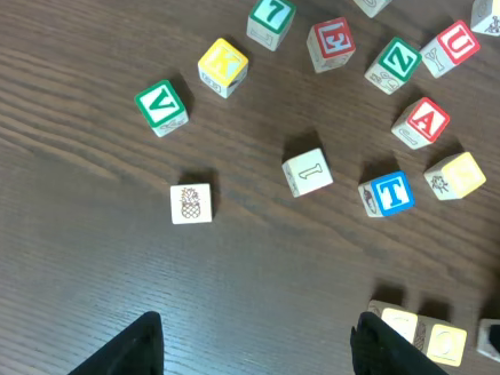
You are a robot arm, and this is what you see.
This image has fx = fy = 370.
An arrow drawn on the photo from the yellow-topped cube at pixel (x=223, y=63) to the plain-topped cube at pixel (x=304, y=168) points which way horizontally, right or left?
right
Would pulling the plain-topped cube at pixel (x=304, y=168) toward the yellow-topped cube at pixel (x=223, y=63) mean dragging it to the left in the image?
yes
